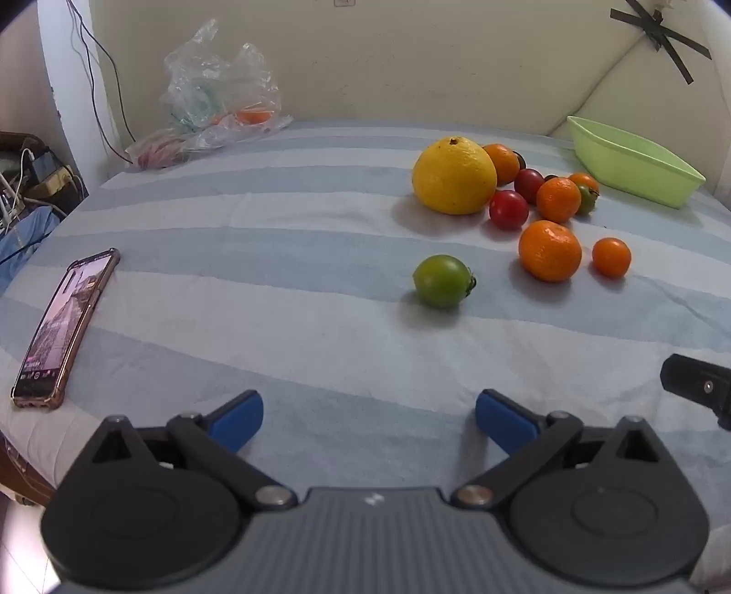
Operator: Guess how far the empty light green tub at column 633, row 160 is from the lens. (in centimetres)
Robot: 26.4 centimetres
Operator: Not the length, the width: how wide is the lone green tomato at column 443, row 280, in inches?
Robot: 1.3 inches
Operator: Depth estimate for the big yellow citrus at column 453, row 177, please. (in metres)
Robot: 0.239 metres
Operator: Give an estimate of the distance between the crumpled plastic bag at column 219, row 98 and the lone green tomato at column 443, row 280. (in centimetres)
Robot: 50.7 centimetres
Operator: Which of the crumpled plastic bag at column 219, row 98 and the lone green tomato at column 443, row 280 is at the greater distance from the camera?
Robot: the crumpled plastic bag
